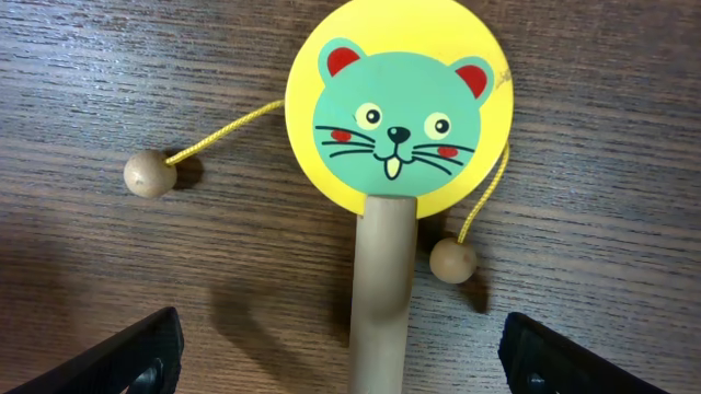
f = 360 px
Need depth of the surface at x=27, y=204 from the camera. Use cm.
About 9.9 centimeters
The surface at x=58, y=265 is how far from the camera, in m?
About 0.104 meters
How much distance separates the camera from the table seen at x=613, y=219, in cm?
About 9.6 centimeters
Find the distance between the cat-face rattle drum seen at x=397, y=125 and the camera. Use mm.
About 79 millimeters
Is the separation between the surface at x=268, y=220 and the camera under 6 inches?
Yes
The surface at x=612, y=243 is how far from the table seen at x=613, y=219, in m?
About 0.007 meters
